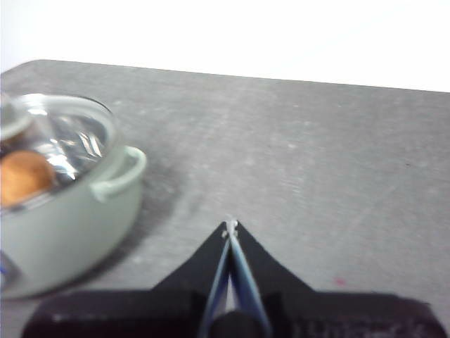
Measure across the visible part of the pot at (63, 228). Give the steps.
True size ≈ 23.5 cm
Opposite edges: (72, 278), (74, 96)
Size in the image = √((74 - 72)² + (278 - 96)²) = 182 px
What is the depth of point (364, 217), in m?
0.430
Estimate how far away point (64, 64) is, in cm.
92.2
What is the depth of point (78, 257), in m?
0.336
